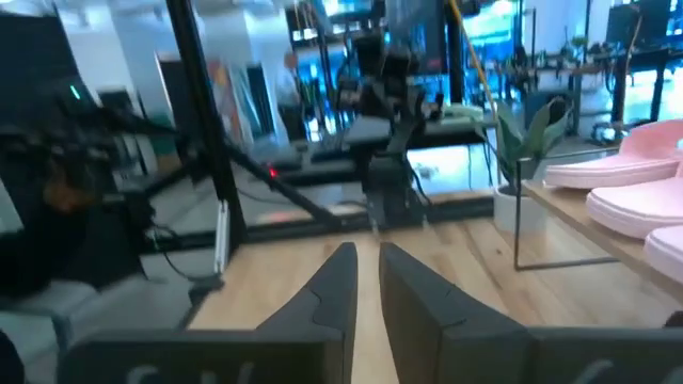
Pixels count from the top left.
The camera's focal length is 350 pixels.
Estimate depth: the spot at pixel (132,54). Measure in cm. About 344.1 cm.
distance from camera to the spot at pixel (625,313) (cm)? About 42.9 cm.
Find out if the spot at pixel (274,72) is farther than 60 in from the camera Yes.
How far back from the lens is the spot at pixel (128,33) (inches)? About 133.7 in.
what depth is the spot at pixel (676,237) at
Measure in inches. About 10.5 in.
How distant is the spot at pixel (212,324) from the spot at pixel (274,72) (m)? About 3.551 m.
